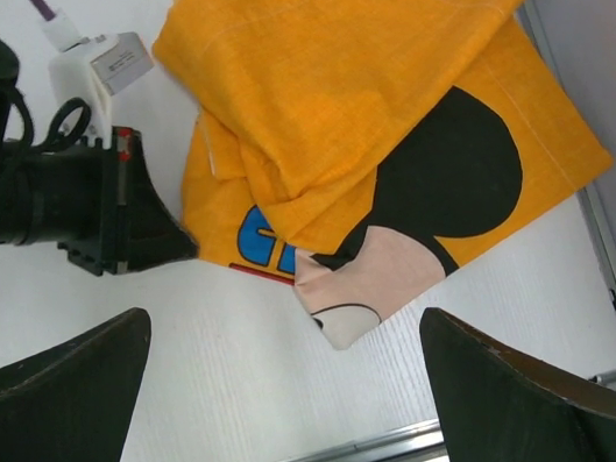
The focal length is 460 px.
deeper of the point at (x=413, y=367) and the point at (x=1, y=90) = point at (x=413, y=367)
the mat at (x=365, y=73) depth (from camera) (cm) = 39
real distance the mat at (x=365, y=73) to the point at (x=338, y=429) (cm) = 30
